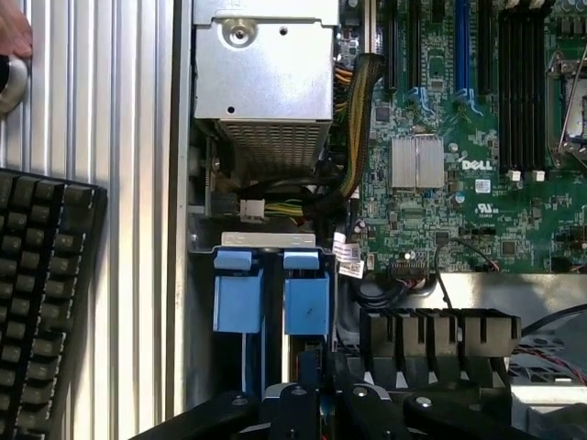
Query: What's the distance to the silver power-supply box at (260, 63) from the camera position?
Result: Close to 16.1 centimetres.
Query: What's the distance to the keyboard at (41, 303) from the camera position?
Result: Close to 29.2 centimetres.
Query: What's the distance to the black ribbed duct at (441, 338) from the camera position?
Result: Close to 23.0 centimetres.
Query: What's the distance to pixel (156, 127) from the camera position?
Result: Close to 33.1 centimetres.
Query: What's the distance to pixel (514, 90) from the camera position?
Result: Close to 30.5 centimetres.
Query: What's the distance to pixel (318, 302) from the camera position?
Result: Close to 16.7 centimetres.
Query: Taking depth into account, what's the distance between the silver power-supply box at (260, 63) and the black ribbed duct at (441, 338)?
Result: 19.5 centimetres
